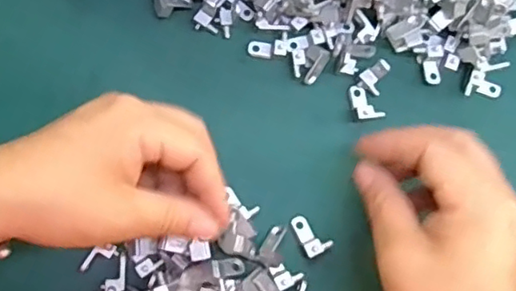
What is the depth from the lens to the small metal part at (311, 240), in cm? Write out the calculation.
Opposite edges: (290, 221), (326, 252)
Physical size across the view ≈ 2.7 cm
Apparent size = √((326 − 290)² + (252 − 221)²) = 48 px
Focal length ≈ 560 px
Depth = focal length × physical size / apparent size = 560 × 2.7 / 48 = 31.5 cm
